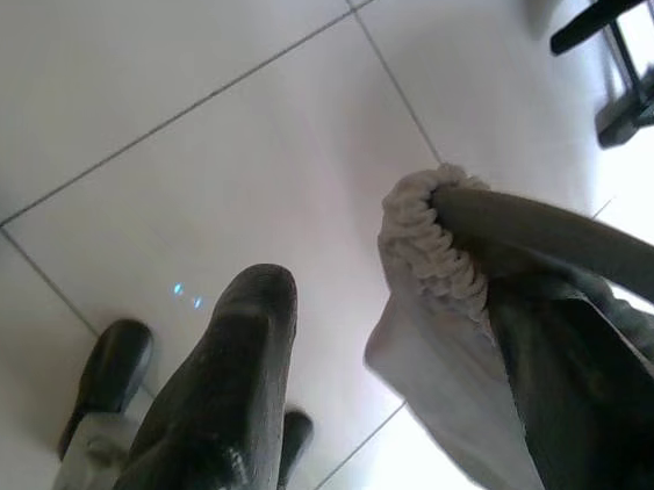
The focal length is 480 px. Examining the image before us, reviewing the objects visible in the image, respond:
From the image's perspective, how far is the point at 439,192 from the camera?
0.088m

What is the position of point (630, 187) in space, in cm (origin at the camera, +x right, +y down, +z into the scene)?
(61.3, -11.6, 92.7)

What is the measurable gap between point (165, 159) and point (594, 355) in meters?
0.609

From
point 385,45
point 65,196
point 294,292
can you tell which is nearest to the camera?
point 294,292

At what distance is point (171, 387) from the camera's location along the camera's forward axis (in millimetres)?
67

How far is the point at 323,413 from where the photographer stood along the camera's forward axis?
27.97 inches

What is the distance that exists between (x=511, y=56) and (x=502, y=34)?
1.63 inches

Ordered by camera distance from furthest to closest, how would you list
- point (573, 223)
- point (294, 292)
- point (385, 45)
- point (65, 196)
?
point (385, 45) → point (65, 196) → point (294, 292) → point (573, 223)

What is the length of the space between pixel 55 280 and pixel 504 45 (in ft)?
2.586

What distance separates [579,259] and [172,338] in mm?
609

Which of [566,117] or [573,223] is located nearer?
[573,223]

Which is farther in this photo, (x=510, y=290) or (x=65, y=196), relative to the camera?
(x=65, y=196)

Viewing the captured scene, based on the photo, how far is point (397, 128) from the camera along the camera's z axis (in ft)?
2.462

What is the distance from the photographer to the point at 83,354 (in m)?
0.584

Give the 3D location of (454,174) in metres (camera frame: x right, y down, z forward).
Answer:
(0.024, -0.013, 0.090)

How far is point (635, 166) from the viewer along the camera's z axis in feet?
3.046

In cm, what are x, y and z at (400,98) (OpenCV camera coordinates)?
(11.6, -23.4, 74.9)

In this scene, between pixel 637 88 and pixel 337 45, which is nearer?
pixel 337 45

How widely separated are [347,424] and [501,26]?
723 mm

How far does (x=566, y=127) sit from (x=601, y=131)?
89 millimetres

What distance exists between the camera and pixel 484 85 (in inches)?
31.89

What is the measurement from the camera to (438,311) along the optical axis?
0.103 metres

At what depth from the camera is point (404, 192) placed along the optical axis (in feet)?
0.296
